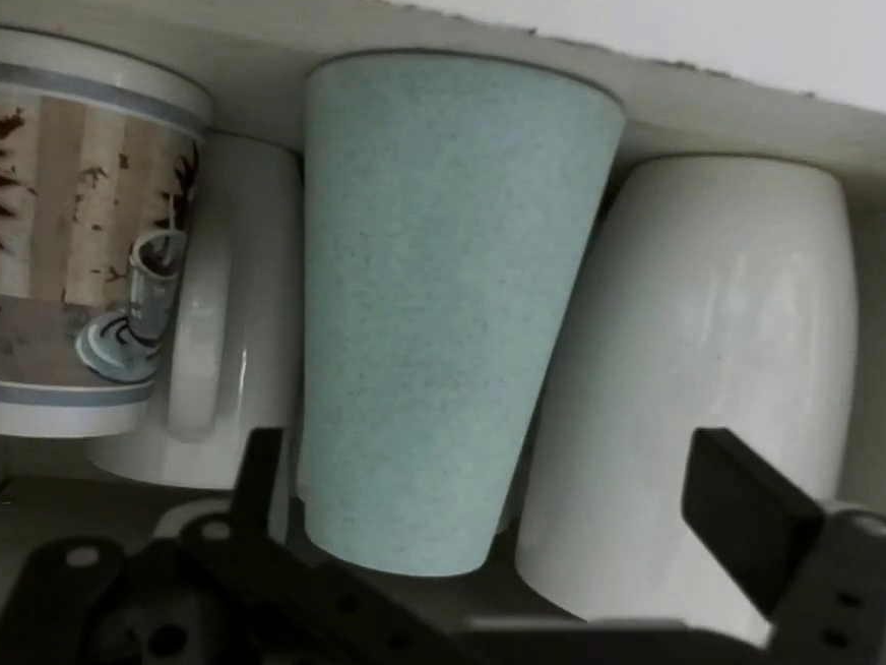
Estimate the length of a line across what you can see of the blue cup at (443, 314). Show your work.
Physical size ≈ 7.1 cm
Opposite edges: (306, 271), (551, 348)
Size in the image = √((551 − 306)² + (348 − 271)²) = 257 px
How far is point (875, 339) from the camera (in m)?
0.253
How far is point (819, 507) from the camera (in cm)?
12.6
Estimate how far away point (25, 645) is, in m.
0.090
